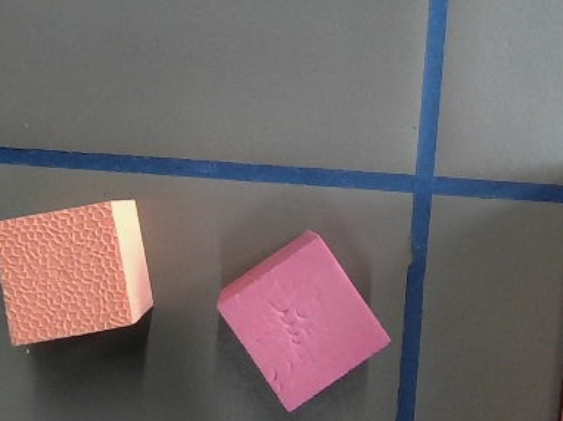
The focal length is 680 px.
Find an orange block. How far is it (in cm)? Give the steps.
Position in the image: (72, 265)
Edges: (62, 211), (84, 333)
Size in pixels = sqrt((84 - 62)^2 + (333 - 211)^2) = 124 px
True size ≈ 5.9 cm
Distance from the camera = focal length * true size / size in pixels = 680 * 5.9 / 124 = 32.4 cm
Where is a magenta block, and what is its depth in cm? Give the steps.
Position in the image: (295, 312)
Edges: (250, 354), (351, 285)
Size in pixels = sqrt((351 - 250)^2 + (354 - 285)^2) = 122 px
True size ≈ 5.8 cm
Distance from the camera = focal length * true size / size in pixels = 680 * 5.8 / 122 = 32.3 cm
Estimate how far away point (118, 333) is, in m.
0.383
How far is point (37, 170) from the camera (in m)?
0.383
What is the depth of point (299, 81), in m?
0.379
